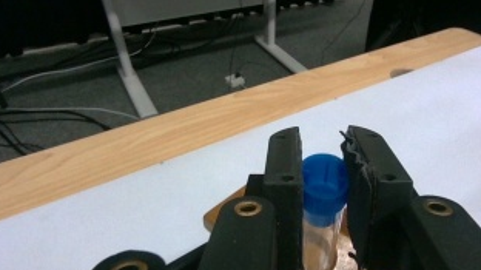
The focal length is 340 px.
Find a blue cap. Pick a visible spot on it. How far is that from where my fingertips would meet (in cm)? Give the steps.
Where the fingertips would meet: at (319, 167), depth ~ 11.4 cm
Blue cap: at (324, 167), depth ~ 9.1 cm
Ahead = object depth - fingertip depth = 9.1 - 11.4 = -2.3 cm
Right of the fingertips ~ -0.1 cm
Down from the fingertips ~ -0.2 cm
Distance = sqrt(ahead**2 + right**2 + down**2) = sqrt((-2.3)**2 + (-0.1)**2 + (-0.2)**2) = 2.3 cm
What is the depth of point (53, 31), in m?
1.712
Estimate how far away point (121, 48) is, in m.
1.444
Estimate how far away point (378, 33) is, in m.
1.539
